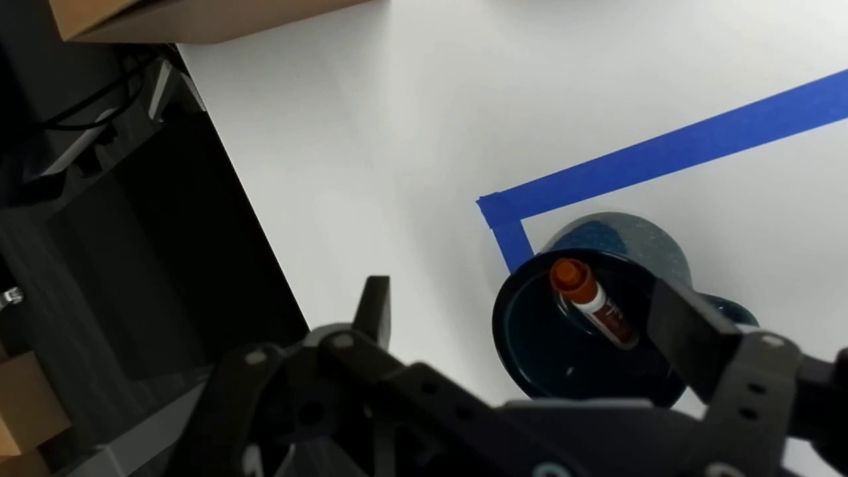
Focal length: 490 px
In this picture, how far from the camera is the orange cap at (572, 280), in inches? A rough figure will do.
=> 9 in
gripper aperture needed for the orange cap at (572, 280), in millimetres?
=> 18 mm
